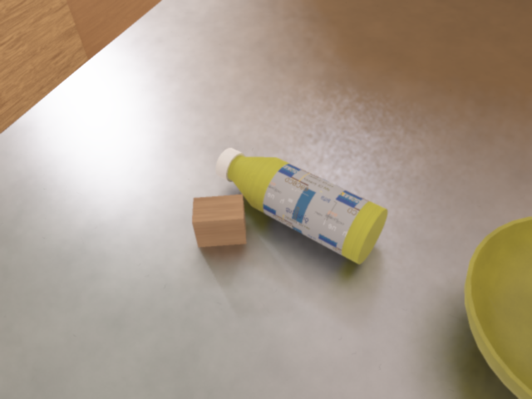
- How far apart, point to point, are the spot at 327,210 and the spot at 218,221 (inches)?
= 4
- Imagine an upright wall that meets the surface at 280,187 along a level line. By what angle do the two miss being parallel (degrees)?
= 58
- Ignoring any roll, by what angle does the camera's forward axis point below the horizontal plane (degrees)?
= 48
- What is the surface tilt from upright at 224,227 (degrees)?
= 0
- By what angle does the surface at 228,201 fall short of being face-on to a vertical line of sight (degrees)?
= 0
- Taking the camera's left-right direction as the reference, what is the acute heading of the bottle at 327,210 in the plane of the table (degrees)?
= 36
